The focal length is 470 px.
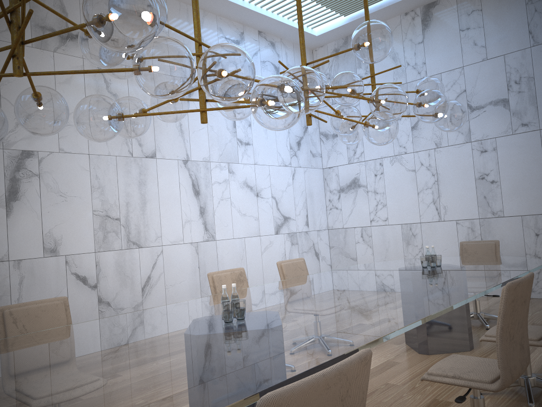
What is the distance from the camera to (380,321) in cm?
250

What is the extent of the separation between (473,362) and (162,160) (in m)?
5.09

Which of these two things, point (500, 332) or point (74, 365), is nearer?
point (74, 365)

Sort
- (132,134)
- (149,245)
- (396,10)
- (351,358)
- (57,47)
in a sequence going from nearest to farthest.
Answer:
(351,358) < (132,134) < (57,47) < (149,245) < (396,10)

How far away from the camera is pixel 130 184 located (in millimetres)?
6387

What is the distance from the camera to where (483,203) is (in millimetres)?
7523

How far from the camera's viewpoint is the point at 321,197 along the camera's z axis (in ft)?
31.3

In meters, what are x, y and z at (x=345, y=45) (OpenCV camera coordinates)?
(1.46, -3.10, 9.24)

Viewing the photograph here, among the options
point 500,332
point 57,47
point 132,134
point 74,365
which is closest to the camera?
point 74,365

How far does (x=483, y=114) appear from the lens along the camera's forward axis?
7503 mm

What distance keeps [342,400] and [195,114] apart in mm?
6485

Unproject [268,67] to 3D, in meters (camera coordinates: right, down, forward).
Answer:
(-0.04, -2.52, 8.72)

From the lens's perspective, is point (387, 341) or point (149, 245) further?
point (149, 245)

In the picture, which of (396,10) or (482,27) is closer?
(482,27)

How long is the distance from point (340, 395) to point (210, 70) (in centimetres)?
152

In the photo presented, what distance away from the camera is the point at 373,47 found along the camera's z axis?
309 cm

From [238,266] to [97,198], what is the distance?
263 cm

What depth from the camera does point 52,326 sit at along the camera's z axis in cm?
337

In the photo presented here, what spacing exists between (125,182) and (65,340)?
12.8ft

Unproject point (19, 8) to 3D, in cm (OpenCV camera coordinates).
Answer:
(-113, -88, 211)

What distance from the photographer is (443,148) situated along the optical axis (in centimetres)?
795

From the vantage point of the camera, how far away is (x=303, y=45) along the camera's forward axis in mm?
3658

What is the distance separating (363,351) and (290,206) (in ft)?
24.4
